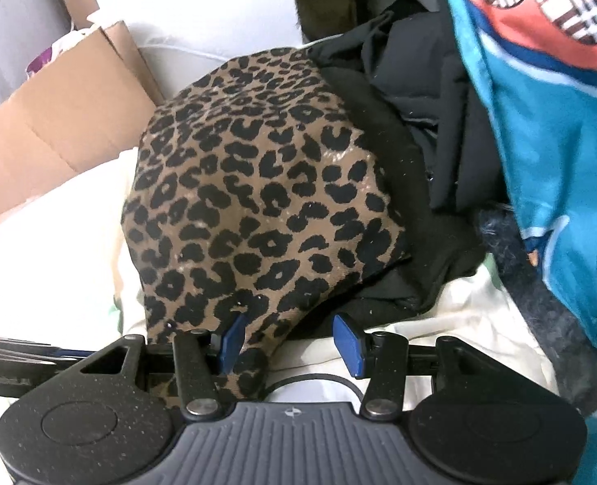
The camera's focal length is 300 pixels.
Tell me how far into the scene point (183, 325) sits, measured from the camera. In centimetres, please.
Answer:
18.3
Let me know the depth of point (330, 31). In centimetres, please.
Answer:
48.8
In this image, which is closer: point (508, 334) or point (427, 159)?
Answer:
point (508, 334)
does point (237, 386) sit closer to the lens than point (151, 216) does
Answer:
yep
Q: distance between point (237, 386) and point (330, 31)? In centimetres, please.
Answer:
60.5
